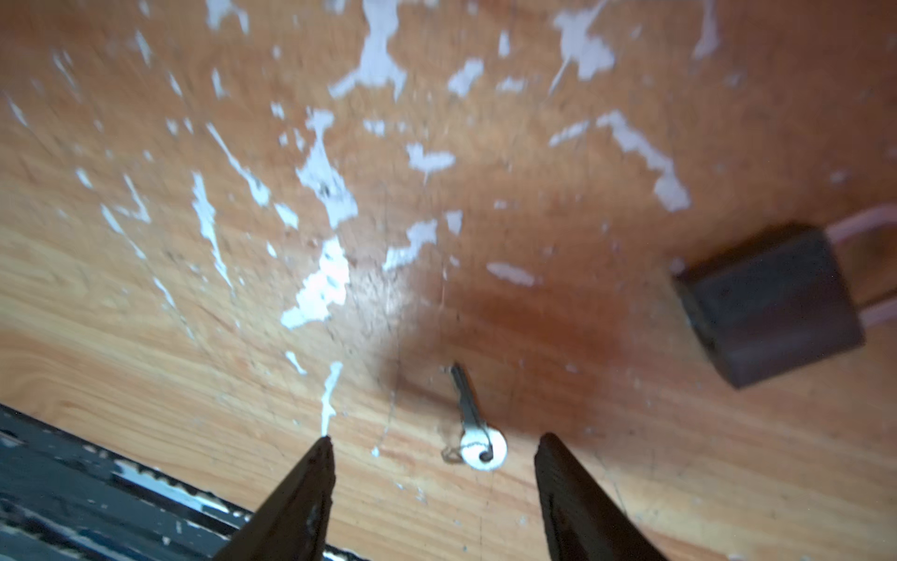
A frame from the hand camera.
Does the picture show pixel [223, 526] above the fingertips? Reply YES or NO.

NO

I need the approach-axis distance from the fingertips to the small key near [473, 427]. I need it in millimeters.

16

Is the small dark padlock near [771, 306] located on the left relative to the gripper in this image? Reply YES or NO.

NO

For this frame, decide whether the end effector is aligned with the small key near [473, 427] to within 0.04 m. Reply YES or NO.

YES

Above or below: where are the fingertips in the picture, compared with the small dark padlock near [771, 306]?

below

